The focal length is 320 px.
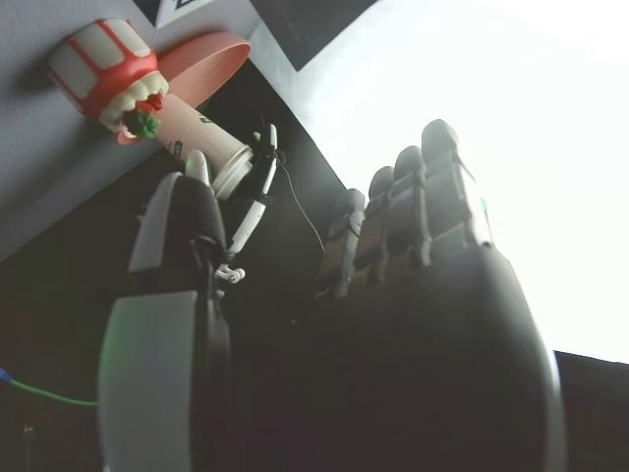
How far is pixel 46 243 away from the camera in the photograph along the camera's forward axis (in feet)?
2.18

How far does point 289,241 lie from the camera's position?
712 millimetres

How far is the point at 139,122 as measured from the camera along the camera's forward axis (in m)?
0.21

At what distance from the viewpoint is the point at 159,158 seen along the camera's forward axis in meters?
0.76

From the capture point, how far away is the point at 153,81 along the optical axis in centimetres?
21.0

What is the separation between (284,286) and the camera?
2.357ft
